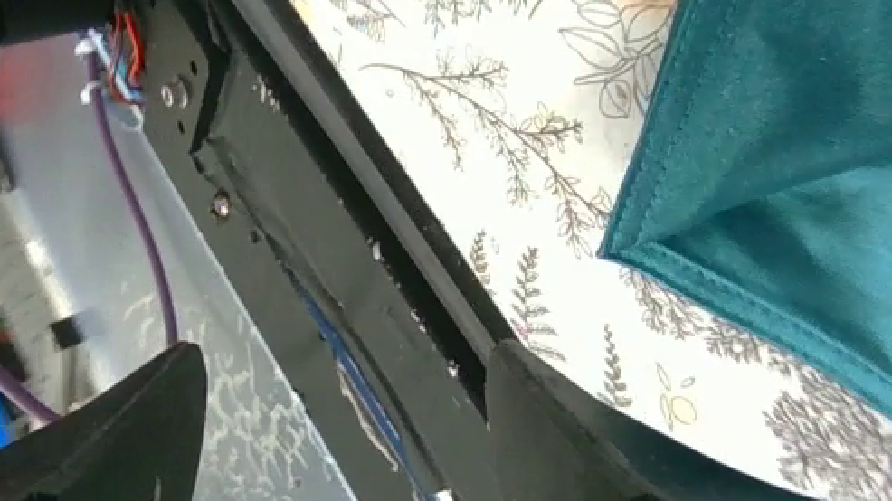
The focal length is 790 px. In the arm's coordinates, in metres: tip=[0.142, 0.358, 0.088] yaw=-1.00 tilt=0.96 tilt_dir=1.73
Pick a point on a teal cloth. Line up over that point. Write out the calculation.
Teal cloth: pixel (867, 196)
Spot straight below the gripper: (614, 228)
Gap right in the image: about 0.052 m
Gap up in the image: about 0.031 m
Image right, in the arm's axes = (cos(yaw), sin(yaw)) = (cos(-1.00), sin(-1.00)) = (0.540, -0.841)
Image up, in the arm's axes = (-sin(yaw), cos(yaw)) = (0.841, 0.540)
Move = gap right * image right + gap up * image up = 0.052 * (0.540, -0.841) + 0.031 * (0.841, 0.540) = (0.054, -0.027) m
Goal = tip + move = (0.142, 0.358) + (0.054, -0.027) = (0.196, 0.331) m
Distance to move = sqrt(0.054^2 + (-0.027)^2) = 0.060 m
Lined up to begin with (within 0.02 m)? 0.060 >= 0.02, so no
